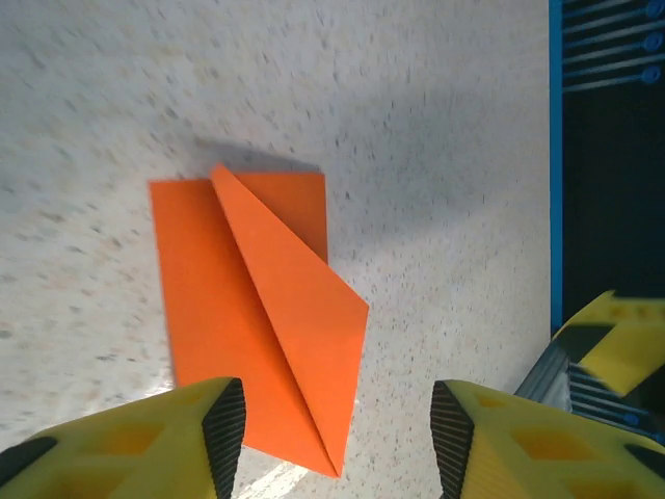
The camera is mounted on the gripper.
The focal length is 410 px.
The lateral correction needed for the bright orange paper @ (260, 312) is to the left.
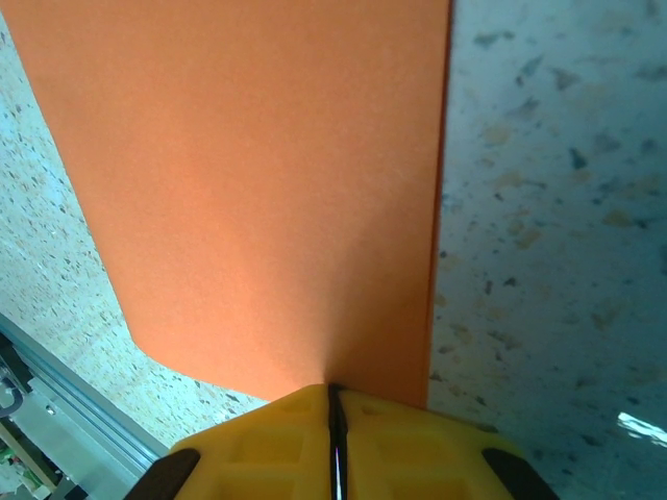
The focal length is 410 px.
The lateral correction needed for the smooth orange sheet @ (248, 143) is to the left.
